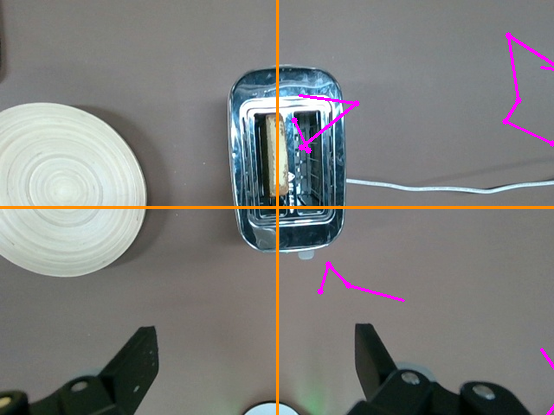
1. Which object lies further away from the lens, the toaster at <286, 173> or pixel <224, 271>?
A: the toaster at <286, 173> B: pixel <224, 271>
B
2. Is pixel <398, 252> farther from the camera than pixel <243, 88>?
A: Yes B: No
A
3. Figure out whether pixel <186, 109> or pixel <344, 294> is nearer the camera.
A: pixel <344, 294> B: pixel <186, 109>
B
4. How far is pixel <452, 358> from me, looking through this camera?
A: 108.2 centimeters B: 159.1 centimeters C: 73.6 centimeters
C
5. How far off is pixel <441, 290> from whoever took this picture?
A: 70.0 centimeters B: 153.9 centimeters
A
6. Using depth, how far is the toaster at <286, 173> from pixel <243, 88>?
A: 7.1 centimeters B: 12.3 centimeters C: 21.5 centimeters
B
